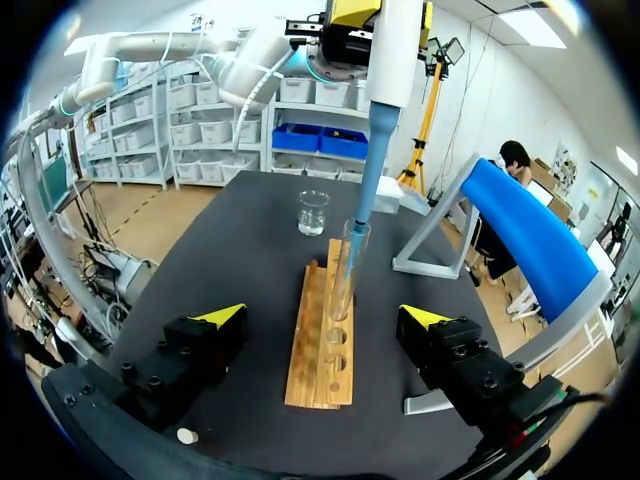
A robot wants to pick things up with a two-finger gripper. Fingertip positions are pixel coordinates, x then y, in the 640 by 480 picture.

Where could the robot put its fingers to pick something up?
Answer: [[293, 207], [331, 211]]

